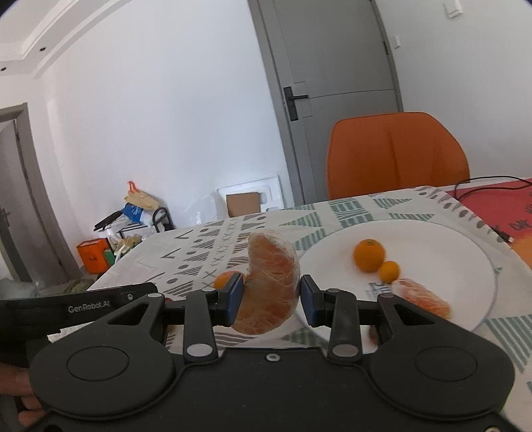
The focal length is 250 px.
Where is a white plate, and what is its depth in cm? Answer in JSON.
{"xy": [435, 255], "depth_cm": 23.3}
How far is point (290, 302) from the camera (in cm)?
12.4
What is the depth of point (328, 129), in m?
1.55
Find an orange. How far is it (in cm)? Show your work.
Location: (368, 254)
Edges: (359, 269), (377, 241)
Apparent size = √((377 − 359)² + (269 − 241)²) = 33 px
True size ≈ 3.6 cm
Distance from the camera = focal length × true size / apparent size = 250 × 3.6 / 33 = 27.3 cm
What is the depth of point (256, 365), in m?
0.05
